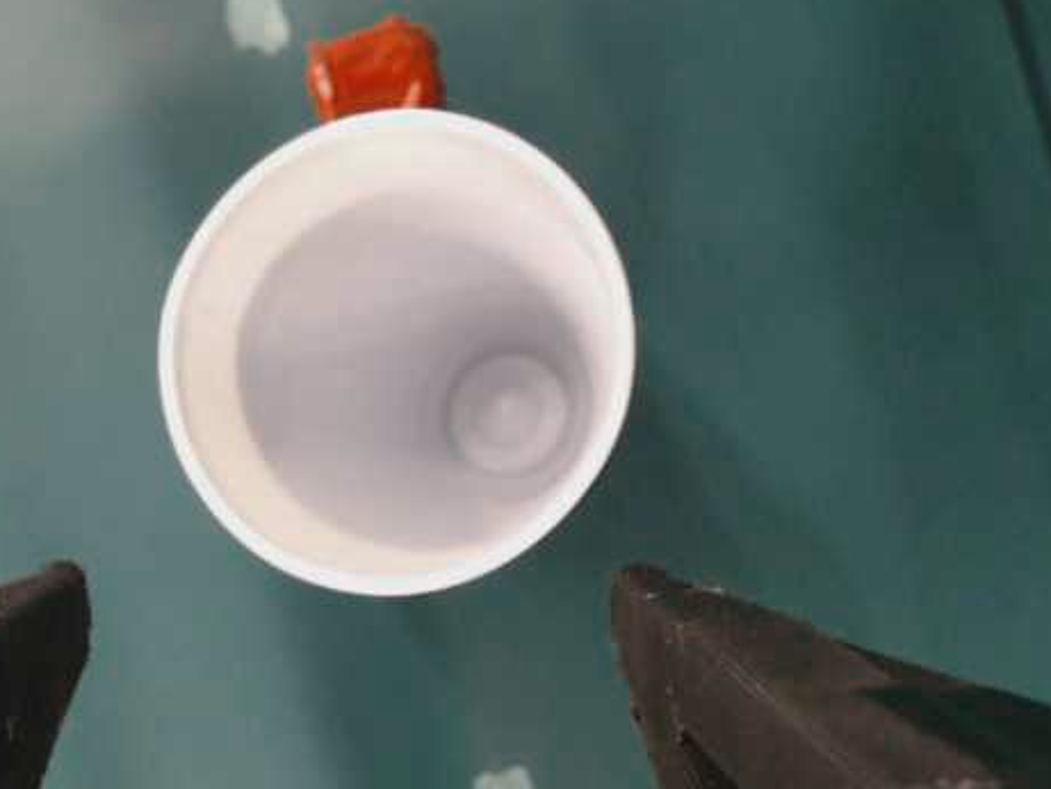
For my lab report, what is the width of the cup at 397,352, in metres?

Just about 0.079 metres.

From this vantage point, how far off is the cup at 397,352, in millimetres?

Depth: 287 millimetres.

